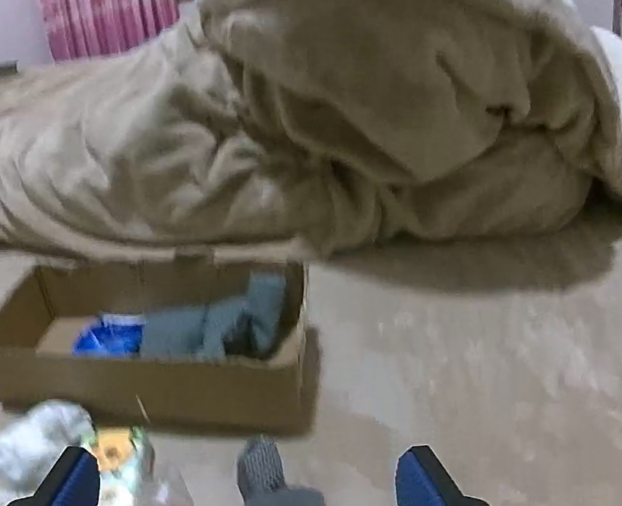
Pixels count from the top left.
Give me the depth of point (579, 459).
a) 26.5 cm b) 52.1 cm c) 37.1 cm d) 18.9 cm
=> a
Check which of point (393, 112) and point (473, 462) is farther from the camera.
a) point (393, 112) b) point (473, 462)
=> a
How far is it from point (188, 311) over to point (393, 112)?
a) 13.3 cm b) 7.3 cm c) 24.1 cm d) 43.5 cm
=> c
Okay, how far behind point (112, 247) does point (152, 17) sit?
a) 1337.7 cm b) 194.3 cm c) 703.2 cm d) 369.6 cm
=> b
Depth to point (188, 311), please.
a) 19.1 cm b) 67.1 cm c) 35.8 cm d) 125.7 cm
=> c
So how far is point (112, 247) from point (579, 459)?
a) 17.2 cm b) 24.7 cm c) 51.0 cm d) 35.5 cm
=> c
